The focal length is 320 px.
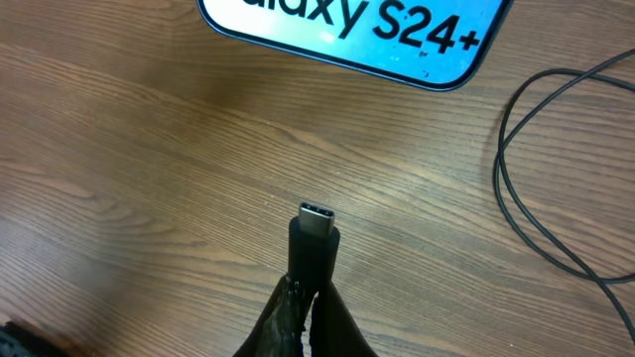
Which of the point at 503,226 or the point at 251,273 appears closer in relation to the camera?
the point at 503,226

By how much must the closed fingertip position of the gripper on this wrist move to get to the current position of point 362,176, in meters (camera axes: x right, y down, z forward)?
(0.054, -0.036, 0.264)

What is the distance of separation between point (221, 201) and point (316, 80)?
18.5 cm

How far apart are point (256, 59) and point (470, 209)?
12.03 inches

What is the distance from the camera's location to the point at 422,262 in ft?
1.102

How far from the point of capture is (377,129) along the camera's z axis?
0.361 metres

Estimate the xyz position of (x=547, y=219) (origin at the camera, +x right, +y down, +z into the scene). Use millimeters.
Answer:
(230, 42, 316)

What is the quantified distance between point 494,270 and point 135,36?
0.537 m

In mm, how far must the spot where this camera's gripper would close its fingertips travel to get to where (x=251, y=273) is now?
299

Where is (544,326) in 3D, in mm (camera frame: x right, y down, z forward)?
(221, 144, 306)

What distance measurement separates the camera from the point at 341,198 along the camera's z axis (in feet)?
1.185

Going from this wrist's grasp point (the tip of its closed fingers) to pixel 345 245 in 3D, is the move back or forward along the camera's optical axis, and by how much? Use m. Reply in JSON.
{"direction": "forward", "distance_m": 0.260}

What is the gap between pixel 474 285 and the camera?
12.71 inches

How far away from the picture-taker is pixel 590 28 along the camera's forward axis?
0.327m

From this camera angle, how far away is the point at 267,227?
1.233 ft

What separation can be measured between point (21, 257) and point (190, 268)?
0.875 ft

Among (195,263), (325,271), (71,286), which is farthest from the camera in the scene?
(71,286)

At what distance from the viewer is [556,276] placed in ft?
1.013

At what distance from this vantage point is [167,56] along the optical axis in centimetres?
43.3

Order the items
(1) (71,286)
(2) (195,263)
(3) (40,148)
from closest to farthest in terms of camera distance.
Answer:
(2) (195,263) < (1) (71,286) < (3) (40,148)

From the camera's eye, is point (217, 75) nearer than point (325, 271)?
No

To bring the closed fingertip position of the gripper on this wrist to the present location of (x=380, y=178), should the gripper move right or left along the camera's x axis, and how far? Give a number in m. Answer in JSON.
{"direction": "right", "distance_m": 0.073}

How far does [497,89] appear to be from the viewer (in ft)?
1.111

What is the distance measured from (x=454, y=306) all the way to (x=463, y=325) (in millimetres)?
20

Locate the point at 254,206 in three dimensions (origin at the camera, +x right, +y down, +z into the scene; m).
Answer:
(-0.071, 0.035, 0.382)

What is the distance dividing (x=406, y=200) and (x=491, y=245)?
0.094m

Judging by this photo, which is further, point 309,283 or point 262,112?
point 262,112
